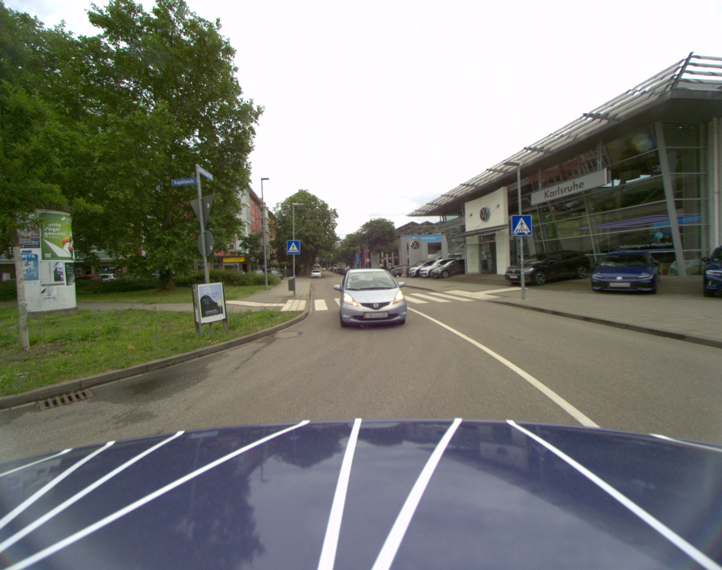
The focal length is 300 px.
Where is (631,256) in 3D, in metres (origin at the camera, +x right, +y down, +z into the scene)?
(10.66, -1.15, 11.66)

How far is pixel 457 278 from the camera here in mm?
24059

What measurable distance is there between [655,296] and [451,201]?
19.1 m

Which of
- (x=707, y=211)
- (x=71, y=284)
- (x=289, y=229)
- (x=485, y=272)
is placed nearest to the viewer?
(x=71, y=284)

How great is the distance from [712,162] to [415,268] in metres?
21.6

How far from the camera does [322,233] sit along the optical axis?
54.3m

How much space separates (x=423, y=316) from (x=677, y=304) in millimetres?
7653

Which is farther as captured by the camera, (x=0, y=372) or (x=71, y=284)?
(x=71, y=284)

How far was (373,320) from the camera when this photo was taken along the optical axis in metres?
6.80

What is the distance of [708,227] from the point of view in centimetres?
1271

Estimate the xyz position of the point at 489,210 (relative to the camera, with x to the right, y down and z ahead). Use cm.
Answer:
(978, -569, 2223)

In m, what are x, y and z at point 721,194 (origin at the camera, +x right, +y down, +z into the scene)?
(14.99, -3.78, 12.22)

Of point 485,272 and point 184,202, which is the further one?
point 485,272

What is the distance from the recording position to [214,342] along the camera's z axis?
6.43 m

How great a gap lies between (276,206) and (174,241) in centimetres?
4220

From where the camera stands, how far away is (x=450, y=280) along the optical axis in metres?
24.0

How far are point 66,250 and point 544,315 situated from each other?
16548 millimetres

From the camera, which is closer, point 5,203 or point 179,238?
point 5,203

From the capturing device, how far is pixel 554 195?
16.5 meters

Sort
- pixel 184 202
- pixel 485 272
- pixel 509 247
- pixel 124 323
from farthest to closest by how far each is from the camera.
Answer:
pixel 485 272, pixel 509 247, pixel 184 202, pixel 124 323

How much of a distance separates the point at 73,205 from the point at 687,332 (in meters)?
13.3

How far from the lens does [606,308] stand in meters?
9.13

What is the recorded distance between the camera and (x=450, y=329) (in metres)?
7.58
